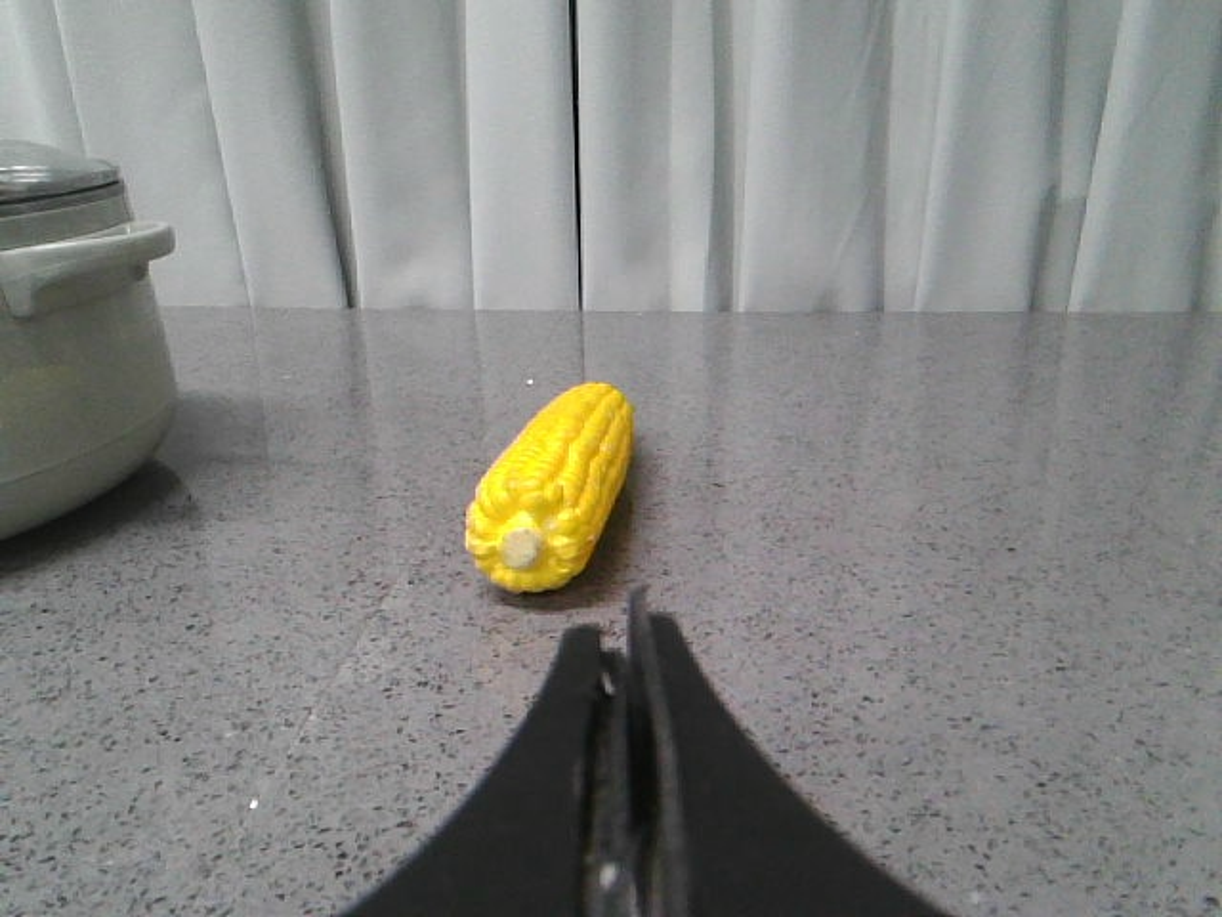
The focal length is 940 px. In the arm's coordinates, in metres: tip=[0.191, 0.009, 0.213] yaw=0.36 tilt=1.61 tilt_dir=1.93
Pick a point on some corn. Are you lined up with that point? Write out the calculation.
Corn: at (545, 497)
Spot straight below the gripper: below the picture
Gap right in the picture ≈ -0.029 m
Gap up in the picture ≈ 0.198 m
Picture right, in the arm's axes = (cos(yaw), sin(yaw)) = (cos(0.36), sin(0.36)) = (0.936, 0.352)
Picture up, in the arm's axes = (-sin(yaw), cos(yaw)) = (-0.352, 0.936)
Move = gap right × picture right + gap up × picture up = -0.029 × (0.936, 0.352) + 0.198 × (-0.352, 0.936) = (-0.097, 0.175) m
Goal = tip + move = (0.191, 0.009) + (-0.097, 0.175) = (0.094, 0.184) m
Length of the move = √((-0.097)² + 0.175²) = 0.200 m
Lined up (within 0.02 m)? 0.200 ≥ 0.02, so no
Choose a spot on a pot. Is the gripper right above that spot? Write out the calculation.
Pot: at (86, 373)
Spot straight below the gripper: below the picture
Gap right in the picture ≈ -0.217 m
Gap up in the picture ≈ 0.269 m
Picture right, in the arm's axes = (cos(yaw), sin(yaw)) = (cos(0.36), sin(0.36)) = (0.936, 0.352)
Picture up, in the arm's axes = (-sin(yaw), cos(yaw)) = (-0.352, 0.936)
Move = gap right × picture right + gap up × picture up = -0.217 × (0.936, 0.352) + 0.269 × (-0.352, 0.936) = (-0.298, 0.175) m
Goal = tip + move = (0.191, 0.009) + (-0.298, 0.175) = (-0.107, 0.184) m
Length of the move = √((-0.298)² + 0.175²) = 0.346 m
Lined up (within 0.02 m)? 0.346 ≥ 0.02, so no
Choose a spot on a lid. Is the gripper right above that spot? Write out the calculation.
Lid: at (52, 180)
Spot straight below the gripper: below the picture
Gap right in the picture ≈ -0.219 m
Gap up in the picture ≈ 0.280 m
Picture right, in the arm's axes = (cos(yaw), sin(yaw)) = (cos(0.36), sin(0.36)) = (0.936, 0.352)
Picture up, in the arm's axes = (-sin(yaw), cos(yaw)) = (-0.352, 0.936)
Move = gap right × picture right + gap up × picture up = -0.219 × (0.936, 0.352) + 0.280 × (-0.352, 0.936) = (-0.304, 0.185) m
Goal = tip + move = (0.191, 0.009) + (-0.304, 0.185) = (-0.113, 0.194) m
Length of the move = √((-0.304)² + 0.185²) = 0.356 m
Lined up (within 0.02 m)? 0.356 ≥ 0.02, so no
